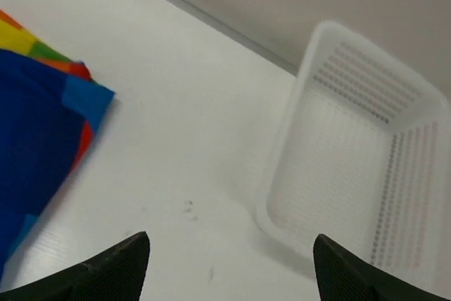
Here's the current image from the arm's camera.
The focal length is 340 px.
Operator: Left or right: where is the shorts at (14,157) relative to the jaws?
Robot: Pretty sure it's left.
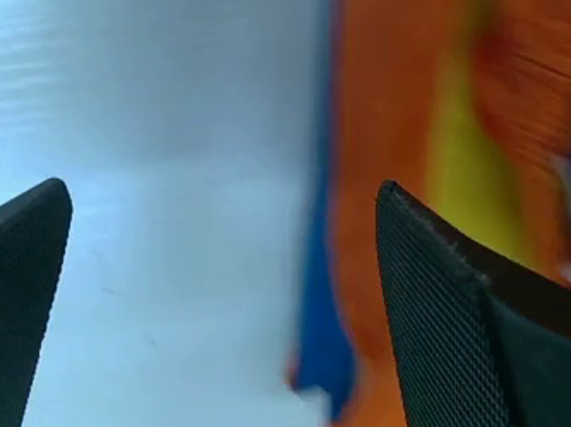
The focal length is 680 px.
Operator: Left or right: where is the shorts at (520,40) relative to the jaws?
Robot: Pretty sure it's right.
